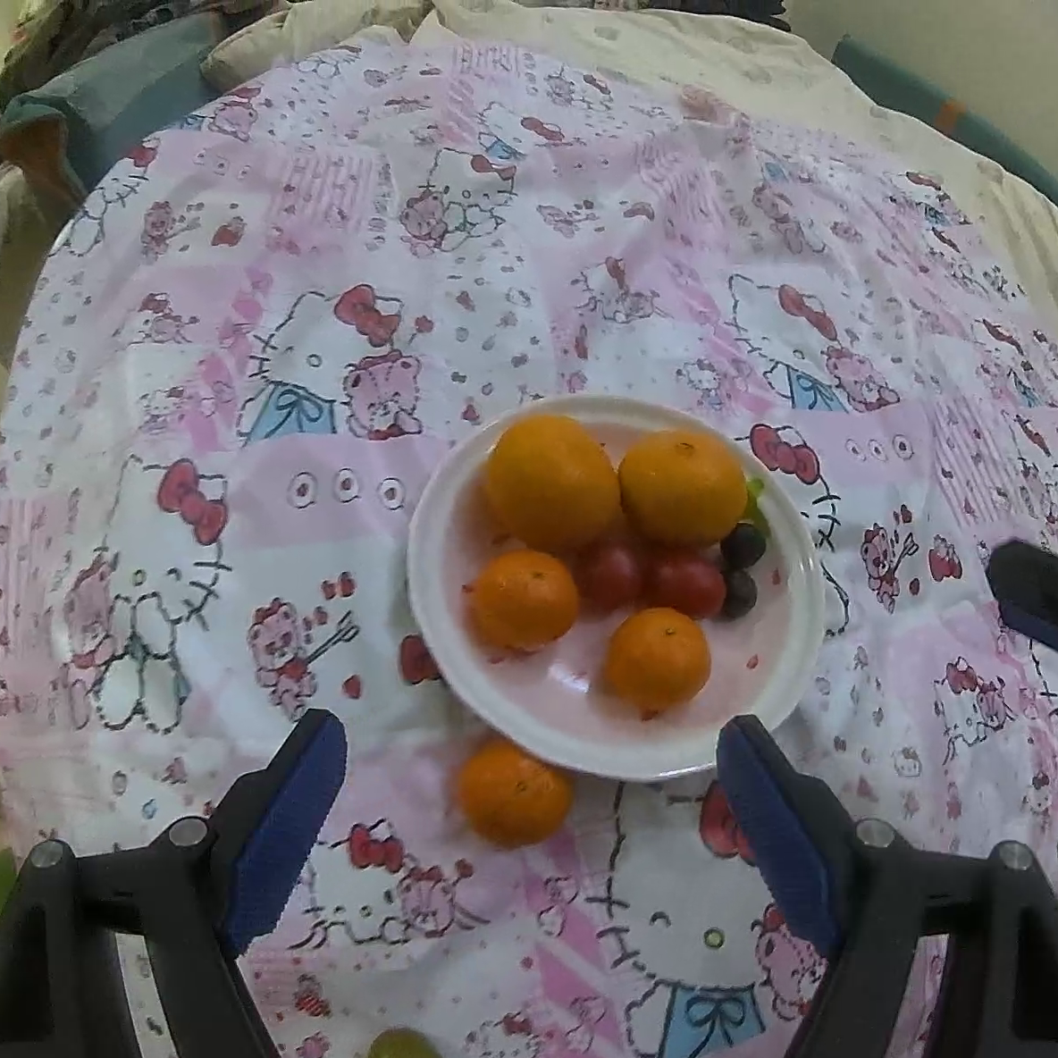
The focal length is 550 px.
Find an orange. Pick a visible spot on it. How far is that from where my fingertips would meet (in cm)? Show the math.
Where the fingertips would meet: at (528, 717), depth ≈ 13.1 cm
Orange: at (553, 490), depth ≈ 23.1 cm
Forward = object depth − fingertip depth = 23.1 − 13.1 = 10.0 cm
Right of the fingertips ≈ 1.0 cm
Down from the fingertips ≈ -7.0 cm
Total distance = √(forward² + right² + down²) = √(10.0² + 1.0² + (-7.0)²) = 12.2 cm
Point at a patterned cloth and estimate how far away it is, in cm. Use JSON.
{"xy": [374, 252], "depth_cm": 33.7}
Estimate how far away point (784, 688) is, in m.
0.223
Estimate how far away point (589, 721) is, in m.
0.226
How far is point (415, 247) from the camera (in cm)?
34.7
